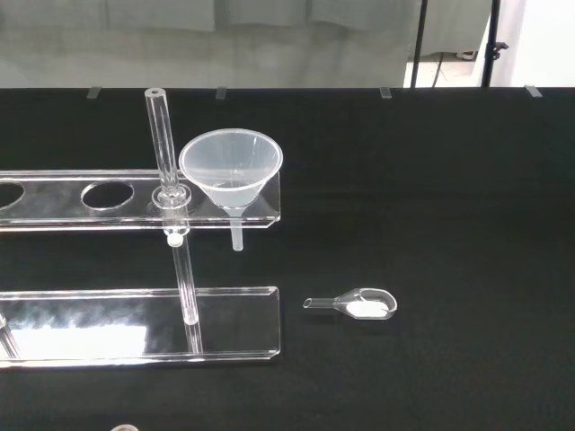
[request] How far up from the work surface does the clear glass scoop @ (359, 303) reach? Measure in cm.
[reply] About 1.9cm
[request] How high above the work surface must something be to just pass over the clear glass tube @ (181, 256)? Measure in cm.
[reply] About 12.6cm
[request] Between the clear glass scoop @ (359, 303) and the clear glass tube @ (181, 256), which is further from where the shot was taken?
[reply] The clear glass scoop
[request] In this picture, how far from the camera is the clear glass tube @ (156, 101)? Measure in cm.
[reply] About 43.3cm
